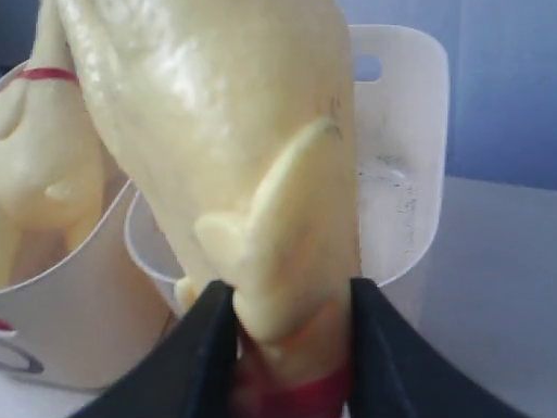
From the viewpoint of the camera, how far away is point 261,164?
0.328 ft

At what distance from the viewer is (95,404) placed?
74 mm

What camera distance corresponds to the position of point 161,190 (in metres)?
0.11

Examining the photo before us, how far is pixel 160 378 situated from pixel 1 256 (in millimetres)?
394

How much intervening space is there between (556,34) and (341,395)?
47.1 centimetres

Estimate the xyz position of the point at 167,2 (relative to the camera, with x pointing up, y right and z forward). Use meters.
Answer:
(0.038, -0.020, 0.097)

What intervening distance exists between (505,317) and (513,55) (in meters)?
0.26

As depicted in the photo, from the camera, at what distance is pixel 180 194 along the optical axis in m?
0.11

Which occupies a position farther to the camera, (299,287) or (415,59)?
(415,59)

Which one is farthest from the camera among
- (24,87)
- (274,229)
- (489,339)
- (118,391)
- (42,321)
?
(24,87)

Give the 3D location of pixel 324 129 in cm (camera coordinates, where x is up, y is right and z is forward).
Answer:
(1.6, 0.9, 10.7)

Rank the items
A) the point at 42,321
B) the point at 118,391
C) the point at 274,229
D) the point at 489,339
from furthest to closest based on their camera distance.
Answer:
the point at 489,339
the point at 42,321
the point at 274,229
the point at 118,391

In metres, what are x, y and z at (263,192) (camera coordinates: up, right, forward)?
(0.003, -0.003, 0.099)

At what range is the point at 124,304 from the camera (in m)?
0.36

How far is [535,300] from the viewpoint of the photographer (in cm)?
38.8

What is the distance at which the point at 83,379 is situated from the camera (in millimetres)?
393

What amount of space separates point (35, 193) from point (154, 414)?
1.196ft

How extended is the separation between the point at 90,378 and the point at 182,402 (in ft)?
1.16

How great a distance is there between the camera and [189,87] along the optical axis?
0.10 m

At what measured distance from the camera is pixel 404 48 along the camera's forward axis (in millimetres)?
402

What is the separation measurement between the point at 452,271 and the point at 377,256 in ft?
0.19

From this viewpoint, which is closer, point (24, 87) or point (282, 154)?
point (282, 154)

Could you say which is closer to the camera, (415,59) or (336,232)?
(336,232)
